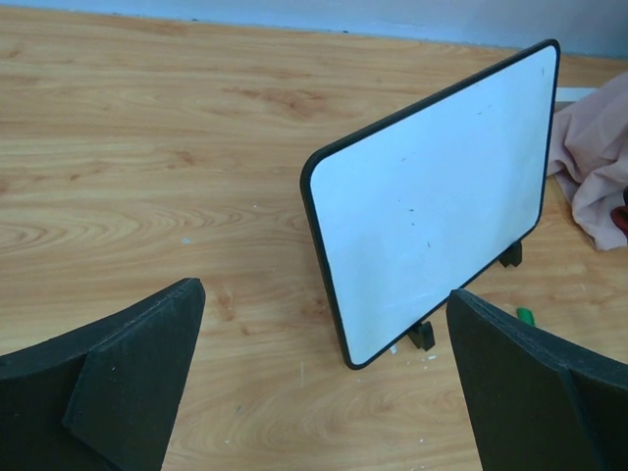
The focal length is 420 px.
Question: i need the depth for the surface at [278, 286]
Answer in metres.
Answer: 0.424 m

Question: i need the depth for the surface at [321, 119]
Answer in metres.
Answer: 0.549 m

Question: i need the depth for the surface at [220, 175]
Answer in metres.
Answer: 0.476 m

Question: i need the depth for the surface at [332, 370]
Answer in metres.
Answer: 0.392 m

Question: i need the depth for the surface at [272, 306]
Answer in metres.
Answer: 0.412 m

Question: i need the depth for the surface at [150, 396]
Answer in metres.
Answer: 0.107 m

